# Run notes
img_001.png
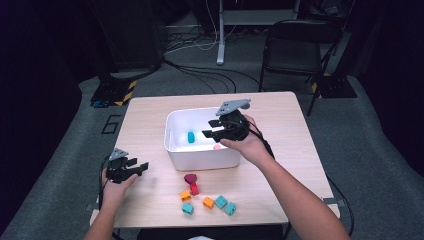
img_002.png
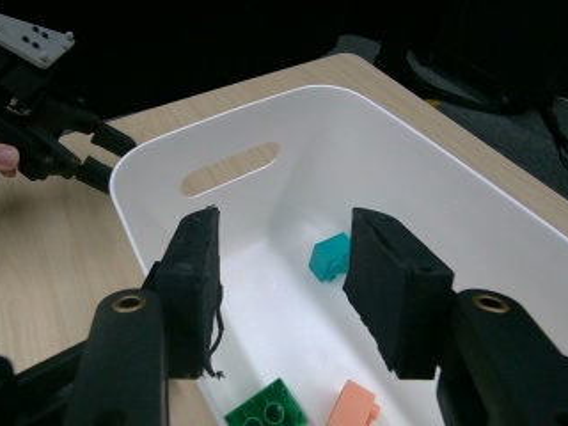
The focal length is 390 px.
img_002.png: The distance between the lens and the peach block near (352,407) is 243 mm.
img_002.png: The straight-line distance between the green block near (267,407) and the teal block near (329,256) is 123 mm.
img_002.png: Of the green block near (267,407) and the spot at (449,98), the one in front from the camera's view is the green block near (267,407).
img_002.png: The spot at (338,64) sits 590 mm from the camera.
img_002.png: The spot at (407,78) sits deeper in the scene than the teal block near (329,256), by 1351 mm.
